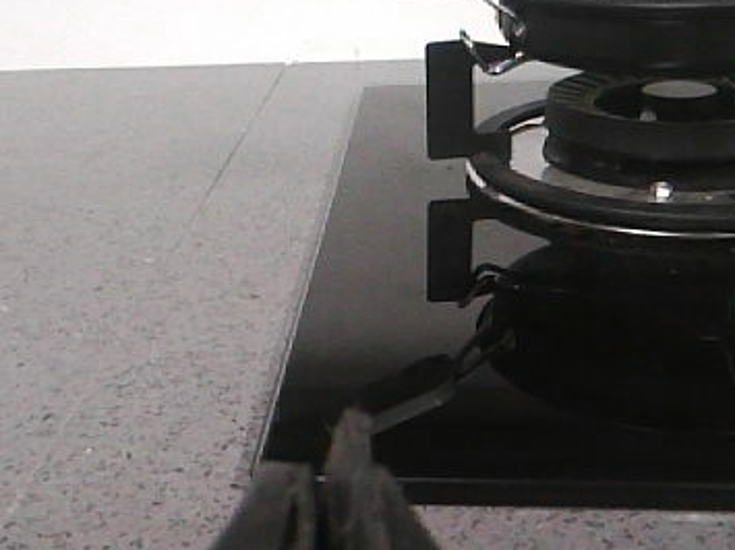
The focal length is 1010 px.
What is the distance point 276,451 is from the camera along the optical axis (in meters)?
0.27

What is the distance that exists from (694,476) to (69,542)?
5.97 inches

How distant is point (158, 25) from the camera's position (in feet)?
2.33

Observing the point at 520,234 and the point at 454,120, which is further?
the point at 454,120

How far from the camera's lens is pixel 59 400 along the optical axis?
29.9 centimetres

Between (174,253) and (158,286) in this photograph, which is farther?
(174,253)

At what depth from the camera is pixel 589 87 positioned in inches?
17.31

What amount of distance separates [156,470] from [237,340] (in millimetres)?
76

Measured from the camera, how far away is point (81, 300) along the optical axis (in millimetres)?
366

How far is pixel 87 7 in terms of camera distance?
70.7 cm

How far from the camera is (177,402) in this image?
29.6 cm

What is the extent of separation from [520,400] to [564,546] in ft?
0.20

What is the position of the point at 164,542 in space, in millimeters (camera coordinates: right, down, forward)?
(-48, 63, 237)

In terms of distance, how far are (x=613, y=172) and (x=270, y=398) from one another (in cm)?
18.5

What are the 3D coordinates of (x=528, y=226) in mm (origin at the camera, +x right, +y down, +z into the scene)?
(63, -19, 397)

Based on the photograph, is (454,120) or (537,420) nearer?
(537,420)

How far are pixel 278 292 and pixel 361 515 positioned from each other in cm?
26.5

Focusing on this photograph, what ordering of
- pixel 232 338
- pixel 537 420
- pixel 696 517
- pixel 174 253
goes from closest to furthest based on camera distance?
pixel 696 517 < pixel 537 420 < pixel 232 338 < pixel 174 253

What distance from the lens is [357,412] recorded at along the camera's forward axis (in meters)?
0.28

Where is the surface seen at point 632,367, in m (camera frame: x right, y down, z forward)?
(0.077, 0.027, 0.299)

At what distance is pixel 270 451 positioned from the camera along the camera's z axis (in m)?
0.27

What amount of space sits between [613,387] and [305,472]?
0.19 metres

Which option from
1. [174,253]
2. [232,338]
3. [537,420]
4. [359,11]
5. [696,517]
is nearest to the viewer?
[696,517]
